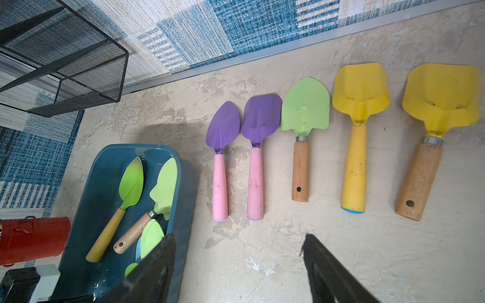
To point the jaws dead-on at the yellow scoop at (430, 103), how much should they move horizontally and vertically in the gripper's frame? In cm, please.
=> right: 21.9 centimetres, up: 4.5 centimetres
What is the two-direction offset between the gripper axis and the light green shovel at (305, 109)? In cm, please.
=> right: 10.0 centimetres, up: 2.2 centimetres
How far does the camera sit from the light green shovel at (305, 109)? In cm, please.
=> 26.5 centimetres
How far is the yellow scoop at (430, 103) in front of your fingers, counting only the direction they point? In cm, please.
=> 13.7 centimetres
